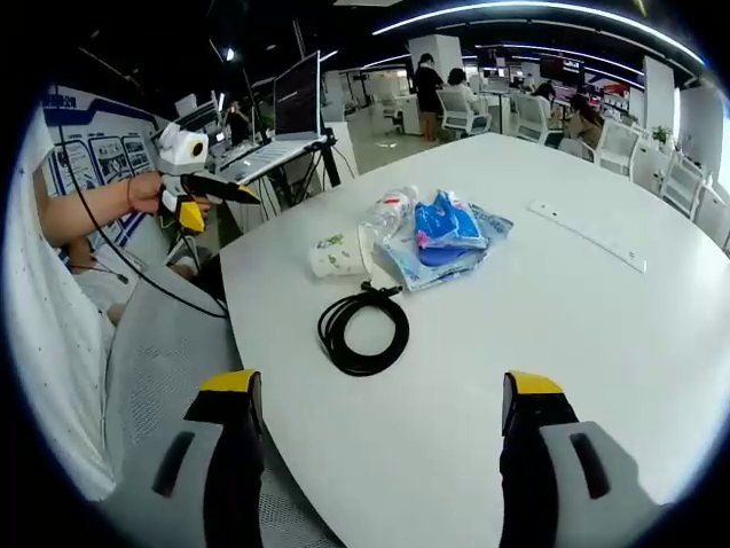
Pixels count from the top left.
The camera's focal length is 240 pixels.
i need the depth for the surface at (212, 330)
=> roughly 31.3 cm
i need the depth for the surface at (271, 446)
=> roughly 20.5 cm
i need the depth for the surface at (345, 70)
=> roughly 364.7 cm
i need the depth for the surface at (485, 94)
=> roughly 241.3 cm
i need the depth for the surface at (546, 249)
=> roughly 31.2 cm
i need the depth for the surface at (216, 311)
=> roughly 35.6 cm
